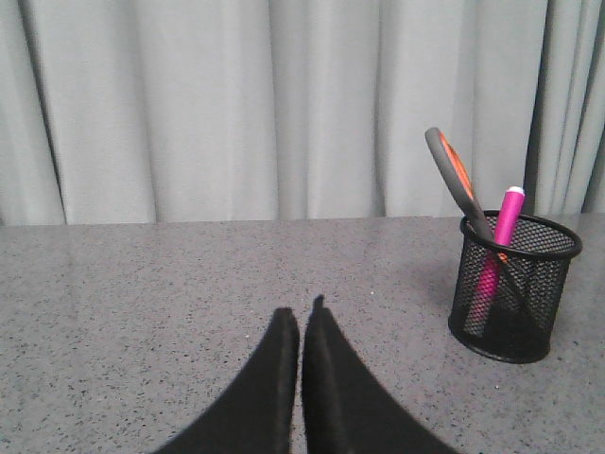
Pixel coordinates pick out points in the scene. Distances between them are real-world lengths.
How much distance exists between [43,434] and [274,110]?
419 millimetres

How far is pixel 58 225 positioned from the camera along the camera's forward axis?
0.58 meters

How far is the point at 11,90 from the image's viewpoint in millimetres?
507

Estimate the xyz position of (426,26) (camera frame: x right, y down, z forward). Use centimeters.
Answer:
(15.2, -22.3, 57.8)

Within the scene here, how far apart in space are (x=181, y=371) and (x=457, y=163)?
26.8 centimetres

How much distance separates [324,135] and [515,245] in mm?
276

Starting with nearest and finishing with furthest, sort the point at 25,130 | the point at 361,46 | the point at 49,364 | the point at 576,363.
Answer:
the point at 49,364, the point at 576,363, the point at 25,130, the point at 361,46

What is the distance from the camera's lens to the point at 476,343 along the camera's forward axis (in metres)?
0.38

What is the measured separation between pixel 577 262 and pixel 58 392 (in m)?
0.54

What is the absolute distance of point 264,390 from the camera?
3.00 inches

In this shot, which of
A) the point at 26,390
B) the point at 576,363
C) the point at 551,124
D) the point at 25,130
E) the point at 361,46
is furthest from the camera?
the point at 551,124

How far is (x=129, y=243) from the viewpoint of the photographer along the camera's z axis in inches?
21.31

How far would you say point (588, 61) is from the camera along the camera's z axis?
2.124 ft

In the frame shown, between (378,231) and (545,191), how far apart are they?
0.29 meters

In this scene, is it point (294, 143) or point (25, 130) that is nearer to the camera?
point (25, 130)

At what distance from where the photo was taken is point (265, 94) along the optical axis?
1.852 feet

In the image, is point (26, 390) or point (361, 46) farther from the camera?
point (361, 46)

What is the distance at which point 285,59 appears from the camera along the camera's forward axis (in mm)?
585

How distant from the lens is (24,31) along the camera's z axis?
1.621 feet

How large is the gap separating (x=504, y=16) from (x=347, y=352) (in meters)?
0.66

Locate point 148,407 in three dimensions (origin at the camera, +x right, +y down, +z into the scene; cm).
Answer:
(-10.2, 13.2, 31.1)

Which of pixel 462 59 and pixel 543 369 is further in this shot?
pixel 462 59

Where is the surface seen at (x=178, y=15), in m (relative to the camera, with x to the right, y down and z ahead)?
(-0.146, -0.226, 0.550)
